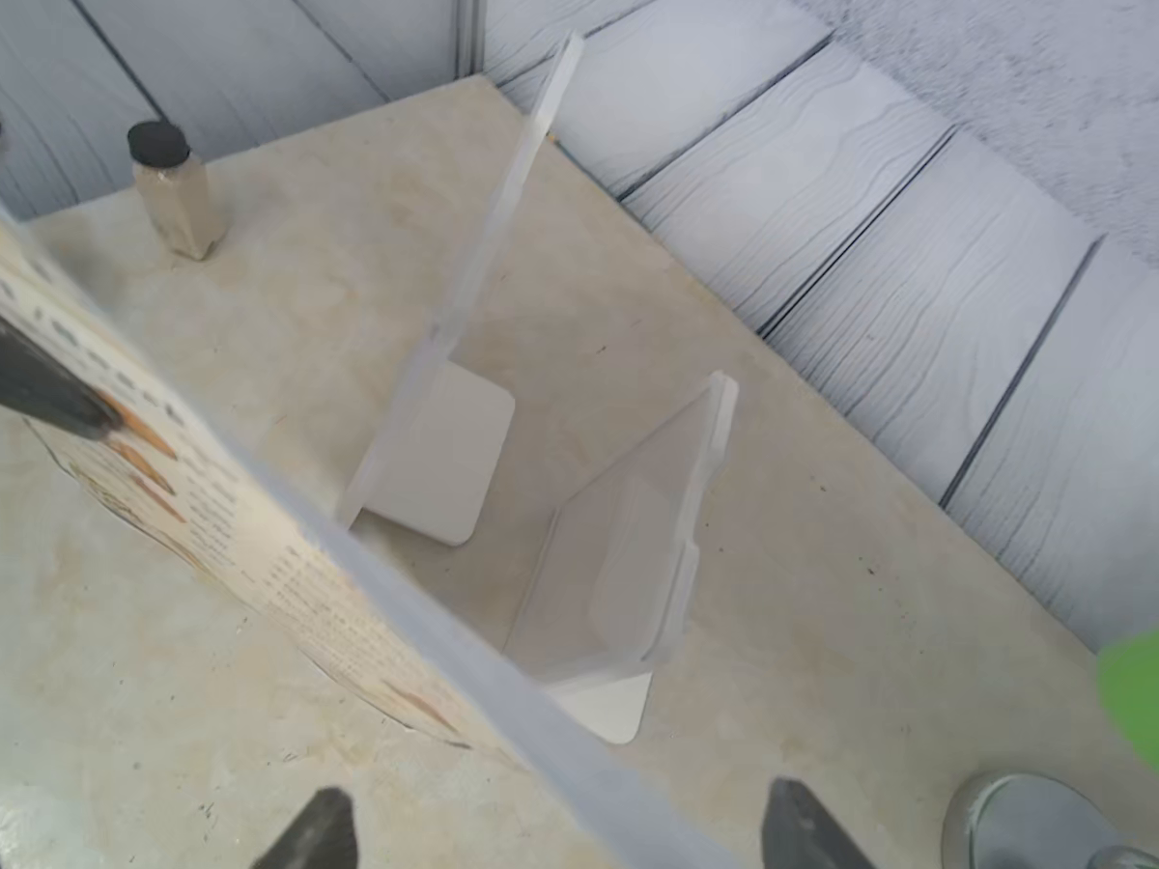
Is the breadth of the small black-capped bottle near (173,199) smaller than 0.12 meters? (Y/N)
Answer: Y
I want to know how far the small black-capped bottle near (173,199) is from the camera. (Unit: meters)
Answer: 0.539 meters
